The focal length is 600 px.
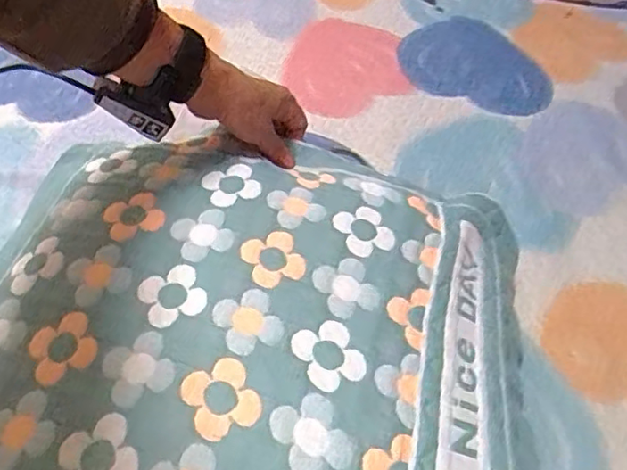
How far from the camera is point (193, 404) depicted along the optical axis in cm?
36.5

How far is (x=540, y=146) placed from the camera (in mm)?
703

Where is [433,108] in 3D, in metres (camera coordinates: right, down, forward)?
(0.140, -0.151, 0.735)

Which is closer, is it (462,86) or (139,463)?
(139,463)

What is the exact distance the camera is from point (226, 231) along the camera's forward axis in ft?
1.531

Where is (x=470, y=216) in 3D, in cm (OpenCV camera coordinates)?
(13.5, -1.7, 55.4)

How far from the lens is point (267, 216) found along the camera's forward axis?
1.590ft

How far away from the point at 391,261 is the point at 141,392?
215 mm

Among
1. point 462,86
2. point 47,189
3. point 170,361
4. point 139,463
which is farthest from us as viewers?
point 462,86

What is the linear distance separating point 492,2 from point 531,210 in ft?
1.248

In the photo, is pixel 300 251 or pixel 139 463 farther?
pixel 300 251

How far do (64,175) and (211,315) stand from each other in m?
0.231

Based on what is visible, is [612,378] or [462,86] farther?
[462,86]

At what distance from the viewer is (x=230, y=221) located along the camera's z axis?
475 millimetres

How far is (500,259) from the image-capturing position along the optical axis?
1.856 ft

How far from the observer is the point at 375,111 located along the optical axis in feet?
2.334

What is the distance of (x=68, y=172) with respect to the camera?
21.06 inches

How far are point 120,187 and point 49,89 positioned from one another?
25.4cm

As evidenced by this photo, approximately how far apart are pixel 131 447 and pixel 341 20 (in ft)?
2.141

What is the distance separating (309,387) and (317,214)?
0.157 m

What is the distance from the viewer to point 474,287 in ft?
1.652

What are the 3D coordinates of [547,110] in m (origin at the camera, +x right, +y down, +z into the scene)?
(0.267, -0.146, 0.740)

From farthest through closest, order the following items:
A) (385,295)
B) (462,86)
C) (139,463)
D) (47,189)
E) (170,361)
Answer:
1. (462,86)
2. (47,189)
3. (385,295)
4. (170,361)
5. (139,463)
